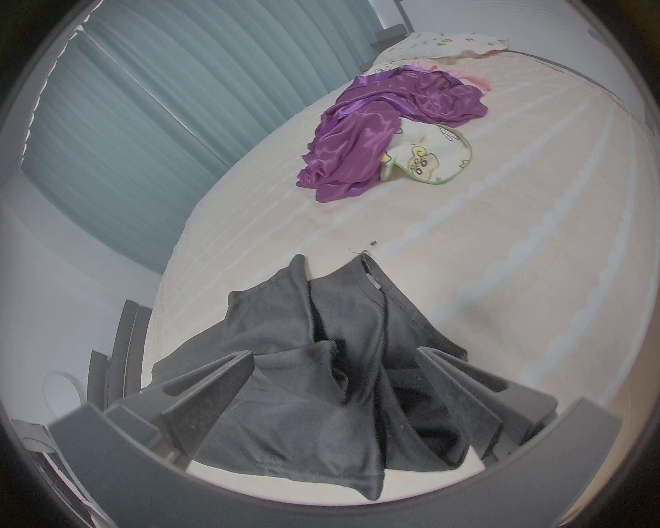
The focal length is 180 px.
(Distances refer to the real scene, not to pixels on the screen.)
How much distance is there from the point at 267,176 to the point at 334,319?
0.46 metres

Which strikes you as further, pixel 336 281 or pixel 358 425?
pixel 336 281

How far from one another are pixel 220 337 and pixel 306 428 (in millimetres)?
183

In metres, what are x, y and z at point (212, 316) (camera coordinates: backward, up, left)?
(-0.271, -0.092, 0.206)

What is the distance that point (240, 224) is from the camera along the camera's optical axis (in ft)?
1.25

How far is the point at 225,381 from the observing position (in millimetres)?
64

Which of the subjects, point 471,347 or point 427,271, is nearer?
point 471,347

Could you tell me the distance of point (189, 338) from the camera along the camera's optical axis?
28.8 centimetres

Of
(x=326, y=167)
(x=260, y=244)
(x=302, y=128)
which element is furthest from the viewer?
(x=302, y=128)

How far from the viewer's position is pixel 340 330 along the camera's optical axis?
144mm

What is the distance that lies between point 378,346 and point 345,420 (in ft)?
0.19

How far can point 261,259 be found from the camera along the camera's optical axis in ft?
0.88

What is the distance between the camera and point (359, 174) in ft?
0.65

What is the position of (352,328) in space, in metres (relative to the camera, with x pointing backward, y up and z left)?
(-0.140, -0.052, -0.018)

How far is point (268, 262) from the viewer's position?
0.832ft

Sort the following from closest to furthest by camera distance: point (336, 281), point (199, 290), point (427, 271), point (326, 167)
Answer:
point (427, 271) → point (336, 281) → point (326, 167) → point (199, 290)

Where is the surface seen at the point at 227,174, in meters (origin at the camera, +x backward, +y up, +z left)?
(-0.979, 0.577, 0.661)

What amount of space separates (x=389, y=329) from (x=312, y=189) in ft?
0.82

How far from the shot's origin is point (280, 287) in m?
0.21

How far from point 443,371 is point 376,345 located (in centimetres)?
6.5

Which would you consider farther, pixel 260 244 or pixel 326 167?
pixel 260 244

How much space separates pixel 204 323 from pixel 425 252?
1.177ft

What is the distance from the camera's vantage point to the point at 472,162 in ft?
0.53
